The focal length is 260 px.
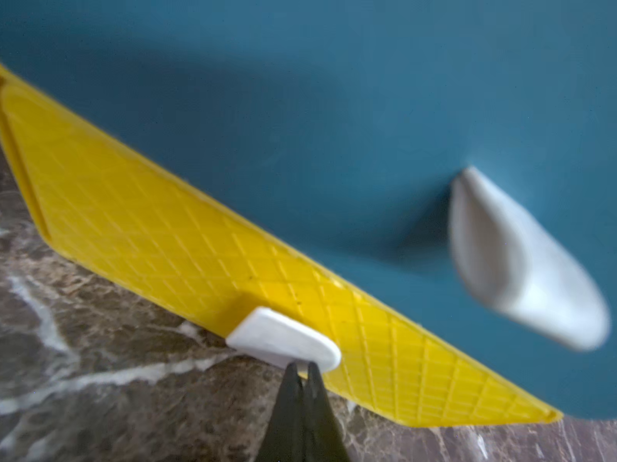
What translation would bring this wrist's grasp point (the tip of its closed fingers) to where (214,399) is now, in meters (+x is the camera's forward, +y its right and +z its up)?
(0.009, -0.036, -0.014)

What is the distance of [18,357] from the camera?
0.084m

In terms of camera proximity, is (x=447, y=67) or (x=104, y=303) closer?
(x=447, y=67)

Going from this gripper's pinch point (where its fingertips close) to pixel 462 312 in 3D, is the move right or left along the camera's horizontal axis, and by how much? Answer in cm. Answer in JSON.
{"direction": "right", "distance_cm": 3.8}

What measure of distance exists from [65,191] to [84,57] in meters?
0.040

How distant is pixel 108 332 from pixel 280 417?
7.6 cm

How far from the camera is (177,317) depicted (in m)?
0.112

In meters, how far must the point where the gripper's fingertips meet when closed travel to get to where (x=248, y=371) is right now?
0.033

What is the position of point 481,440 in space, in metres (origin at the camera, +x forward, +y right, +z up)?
(0.170, 0.112, -0.127)

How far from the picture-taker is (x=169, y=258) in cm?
7.4

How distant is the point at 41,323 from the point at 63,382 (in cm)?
2.1

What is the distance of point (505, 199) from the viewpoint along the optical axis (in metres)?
0.040

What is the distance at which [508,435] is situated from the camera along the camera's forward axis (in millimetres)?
186

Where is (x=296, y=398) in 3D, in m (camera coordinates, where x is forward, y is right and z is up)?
(0.076, -0.004, -0.046)

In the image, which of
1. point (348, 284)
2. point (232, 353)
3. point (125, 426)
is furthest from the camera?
point (232, 353)

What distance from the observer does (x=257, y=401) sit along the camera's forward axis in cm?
11.2

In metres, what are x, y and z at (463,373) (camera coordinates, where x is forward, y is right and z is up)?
(0.080, 0.047, -0.041)

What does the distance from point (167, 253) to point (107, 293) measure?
5.5 centimetres

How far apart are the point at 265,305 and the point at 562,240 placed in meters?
0.069

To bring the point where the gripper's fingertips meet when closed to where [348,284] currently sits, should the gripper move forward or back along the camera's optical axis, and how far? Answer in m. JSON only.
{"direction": "back", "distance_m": 0.032}

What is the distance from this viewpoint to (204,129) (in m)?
0.044

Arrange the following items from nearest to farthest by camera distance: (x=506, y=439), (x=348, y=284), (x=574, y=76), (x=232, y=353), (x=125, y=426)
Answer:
(x=574, y=76), (x=348, y=284), (x=125, y=426), (x=232, y=353), (x=506, y=439)

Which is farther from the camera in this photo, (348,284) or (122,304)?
(122,304)

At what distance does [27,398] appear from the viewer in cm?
8.0

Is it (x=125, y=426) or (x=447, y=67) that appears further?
(x=125, y=426)

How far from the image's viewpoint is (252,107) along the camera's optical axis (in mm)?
41

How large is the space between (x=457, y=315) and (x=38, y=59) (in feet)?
0.315
